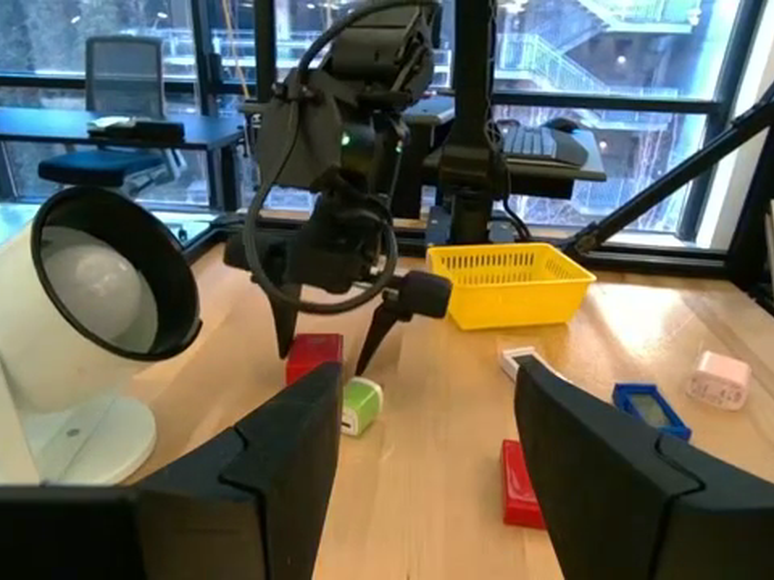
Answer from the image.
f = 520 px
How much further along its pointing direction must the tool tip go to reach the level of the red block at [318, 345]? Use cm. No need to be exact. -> ~31 centimeters
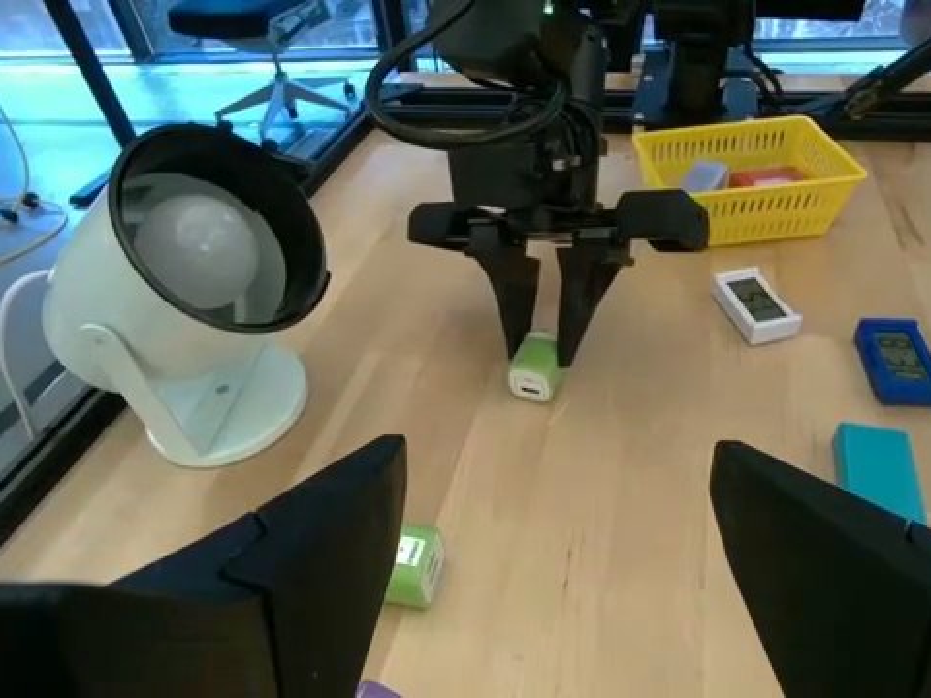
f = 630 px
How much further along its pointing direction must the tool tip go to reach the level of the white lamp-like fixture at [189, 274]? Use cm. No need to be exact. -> ~20 centimeters
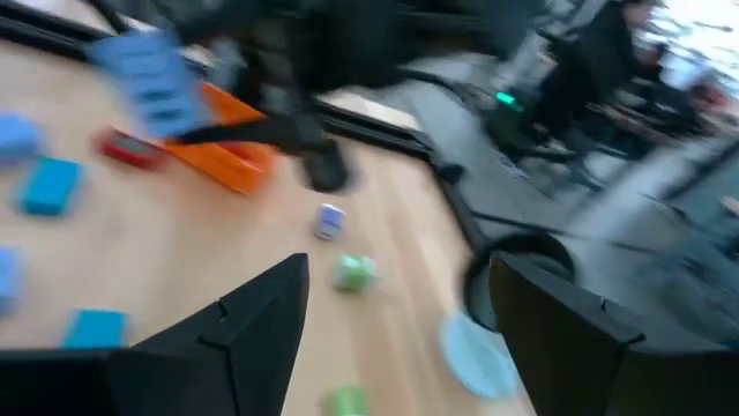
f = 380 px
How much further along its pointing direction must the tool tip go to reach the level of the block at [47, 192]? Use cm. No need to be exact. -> ~23 centimeters
